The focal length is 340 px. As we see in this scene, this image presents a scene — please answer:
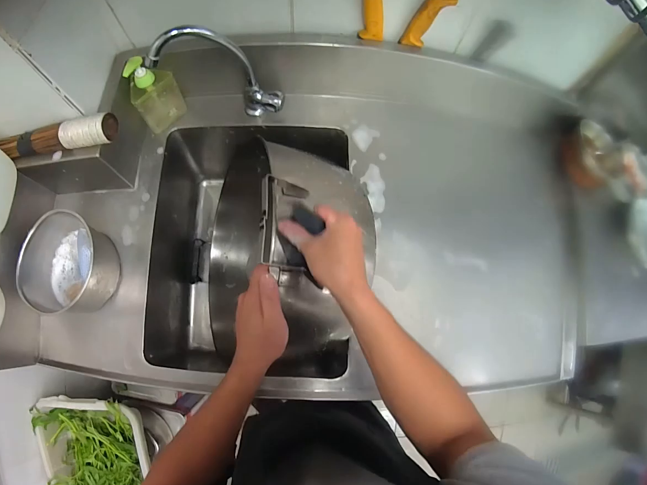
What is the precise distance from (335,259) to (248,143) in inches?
15.61

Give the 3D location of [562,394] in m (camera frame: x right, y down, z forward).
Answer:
(1.215, 0.686, 1.238)

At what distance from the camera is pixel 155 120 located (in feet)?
1.937

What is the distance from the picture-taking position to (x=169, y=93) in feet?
1.811

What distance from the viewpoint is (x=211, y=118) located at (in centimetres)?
63.8

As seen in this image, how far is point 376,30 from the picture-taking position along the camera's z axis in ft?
1.630

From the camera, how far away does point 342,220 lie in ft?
1.268

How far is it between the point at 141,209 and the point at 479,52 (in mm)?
737

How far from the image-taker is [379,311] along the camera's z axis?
0.357 m

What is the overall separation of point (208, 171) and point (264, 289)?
0.583 meters

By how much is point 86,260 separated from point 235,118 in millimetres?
395

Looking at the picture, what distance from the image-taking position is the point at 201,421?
0.326 m

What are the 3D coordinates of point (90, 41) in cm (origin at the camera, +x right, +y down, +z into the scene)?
(-37.4, -36.1, 40.3)

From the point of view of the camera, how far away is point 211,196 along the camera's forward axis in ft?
2.895

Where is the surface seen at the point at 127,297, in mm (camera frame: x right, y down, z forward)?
(-347, 94, 526)

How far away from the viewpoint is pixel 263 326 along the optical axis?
1.210 ft
